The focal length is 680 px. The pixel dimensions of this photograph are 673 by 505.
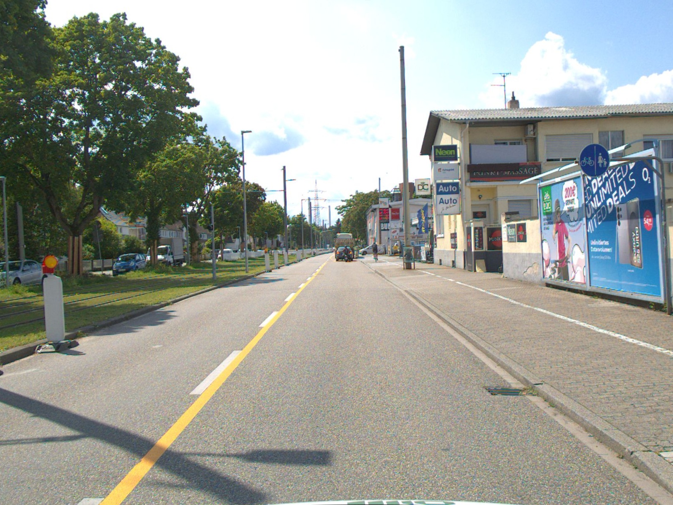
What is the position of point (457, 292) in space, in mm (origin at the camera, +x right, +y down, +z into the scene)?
(3537, 1128, 19798)

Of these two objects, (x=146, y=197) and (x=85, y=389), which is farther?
(x=146, y=197)

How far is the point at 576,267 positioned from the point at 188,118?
94.2ft

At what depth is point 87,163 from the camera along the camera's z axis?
40229 millimetres

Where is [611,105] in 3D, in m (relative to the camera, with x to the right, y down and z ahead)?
(16.33, -8.32, 39.68)

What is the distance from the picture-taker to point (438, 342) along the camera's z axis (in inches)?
435

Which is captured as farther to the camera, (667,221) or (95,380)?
(667,221)

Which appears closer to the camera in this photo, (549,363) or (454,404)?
(454,404)

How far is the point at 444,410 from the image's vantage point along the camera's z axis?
258 inches

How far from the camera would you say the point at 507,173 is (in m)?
33.8

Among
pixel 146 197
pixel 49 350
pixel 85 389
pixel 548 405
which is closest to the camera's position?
pixel 548 405

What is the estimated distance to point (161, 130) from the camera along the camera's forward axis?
1460 inches

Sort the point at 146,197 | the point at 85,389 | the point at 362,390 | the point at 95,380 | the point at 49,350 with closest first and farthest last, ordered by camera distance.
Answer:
the point at 362,390 < the point at 85,389 < the point at 95,380 < the point at 49,350 < the point at 146,197

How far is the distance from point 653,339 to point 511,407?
4.05m

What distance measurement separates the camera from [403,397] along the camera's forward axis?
702cm

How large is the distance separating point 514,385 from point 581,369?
840 mm

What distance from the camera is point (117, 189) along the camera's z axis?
123ft

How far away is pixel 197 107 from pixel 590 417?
3622cm

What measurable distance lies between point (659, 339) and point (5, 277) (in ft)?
90.0

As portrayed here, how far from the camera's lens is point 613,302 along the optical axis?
47.7 ft

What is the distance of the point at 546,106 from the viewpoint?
39.8 m

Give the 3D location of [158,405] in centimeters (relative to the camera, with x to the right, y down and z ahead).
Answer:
(-173, 142, 671)

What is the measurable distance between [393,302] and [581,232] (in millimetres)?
5152
